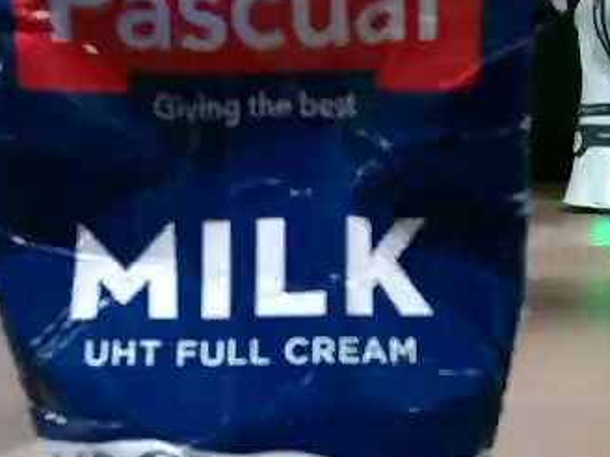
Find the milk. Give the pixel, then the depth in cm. (251, 288), 7.4 cm
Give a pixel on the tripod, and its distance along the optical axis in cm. I can't spot any tripod.
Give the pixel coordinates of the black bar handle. I can't spot any black bar handle.
